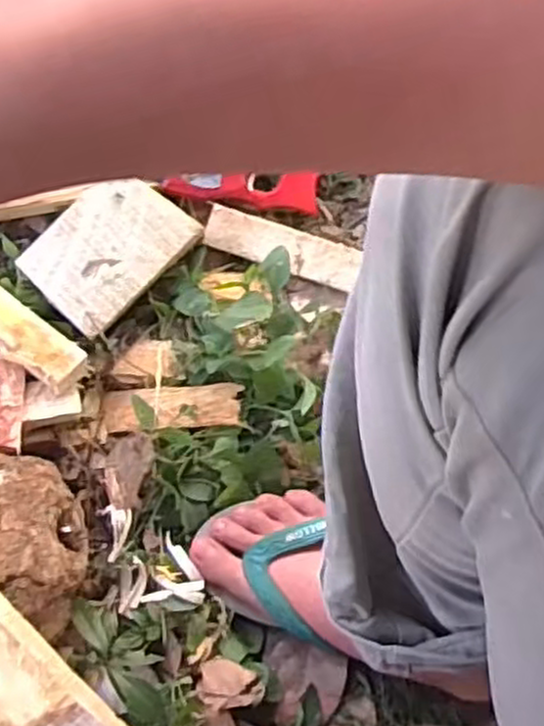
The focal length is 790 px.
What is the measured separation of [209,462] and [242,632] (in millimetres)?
134

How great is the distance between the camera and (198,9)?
0.464 feet

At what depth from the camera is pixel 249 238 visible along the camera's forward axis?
0.69 metres

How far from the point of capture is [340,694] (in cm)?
59.5

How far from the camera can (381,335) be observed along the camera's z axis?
0.951 ft

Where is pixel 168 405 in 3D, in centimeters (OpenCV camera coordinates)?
(-8.5, 3.5, 62.7)

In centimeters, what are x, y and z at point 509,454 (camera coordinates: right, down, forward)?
(7.3, 2.9, 25.2)

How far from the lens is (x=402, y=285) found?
0.27 metres

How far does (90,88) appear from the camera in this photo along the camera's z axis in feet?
0.47

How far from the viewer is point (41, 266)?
0.64 metres

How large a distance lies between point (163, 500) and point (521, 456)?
1.356ft

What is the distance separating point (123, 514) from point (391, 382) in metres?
0.38

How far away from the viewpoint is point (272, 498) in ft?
2.05

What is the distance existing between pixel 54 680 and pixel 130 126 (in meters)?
0.38

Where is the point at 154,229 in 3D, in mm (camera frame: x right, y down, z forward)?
(-100, -110, 651)

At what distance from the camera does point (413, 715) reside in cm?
58.8
